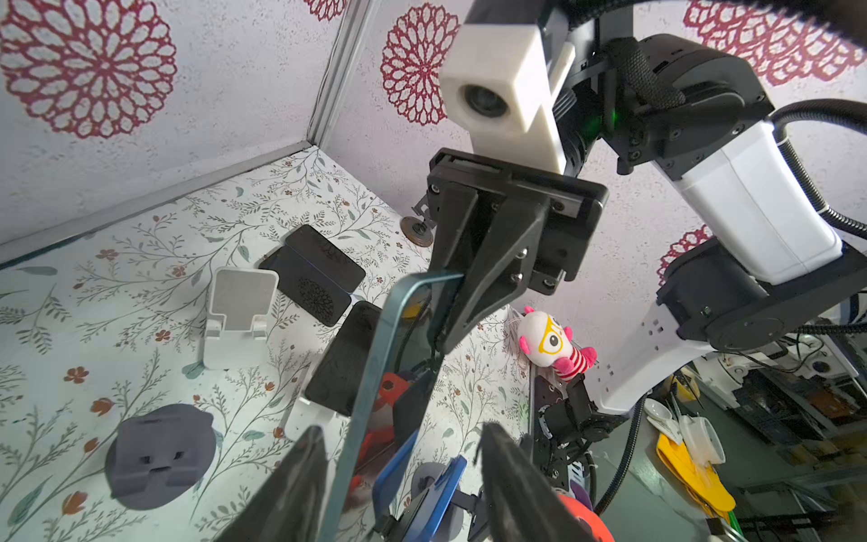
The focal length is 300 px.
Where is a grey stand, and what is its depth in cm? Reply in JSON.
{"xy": [159, 455], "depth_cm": 25.4}
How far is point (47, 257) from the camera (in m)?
0.346
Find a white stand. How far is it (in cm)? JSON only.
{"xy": [240, 314], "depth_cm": 37.0}
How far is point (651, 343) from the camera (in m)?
0.390
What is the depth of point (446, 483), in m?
0.236
